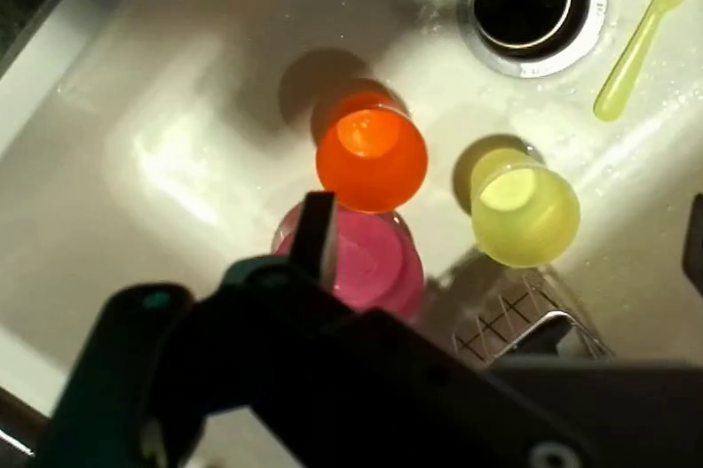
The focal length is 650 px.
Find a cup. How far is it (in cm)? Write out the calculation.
Pixel: (523, 198)
Edges: (525, 152), (525, 267)
Apparent size = 267 - 152 = 115 px
Real size ≈ 9.2 cm
Distance from the camera = focal length × real size / apparent size = 650 × 9.2 / 115 = 52.0 cm
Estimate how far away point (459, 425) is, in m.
0.074
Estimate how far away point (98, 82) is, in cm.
48.5
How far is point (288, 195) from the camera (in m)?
0.549
